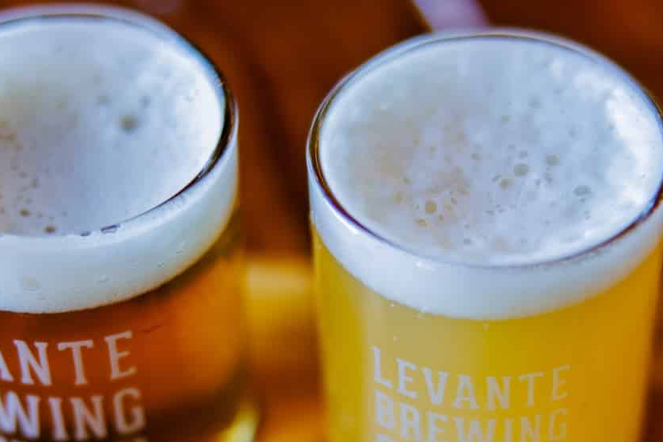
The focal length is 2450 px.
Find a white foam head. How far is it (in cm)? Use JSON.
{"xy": [489, 172], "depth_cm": 41.7}
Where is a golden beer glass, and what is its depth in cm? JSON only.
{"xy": [487, 302], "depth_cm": 39.7}
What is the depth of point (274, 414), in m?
0.485
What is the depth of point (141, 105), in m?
0.440
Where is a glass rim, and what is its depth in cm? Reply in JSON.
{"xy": [492, 34], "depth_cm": 43.5}
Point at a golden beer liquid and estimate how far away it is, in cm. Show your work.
Pixel: (483, 417)
Endpoints: (329, 420), (642, 417)
Apparent size = √((642 - 329)² + (420 - 417)²) = 313 px
Actual size ≈ 5.4 cm
Depth = focal length · actual size / apparent size = 2450 · 5.4 / 313 = 42.3 cm
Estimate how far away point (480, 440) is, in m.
0.418
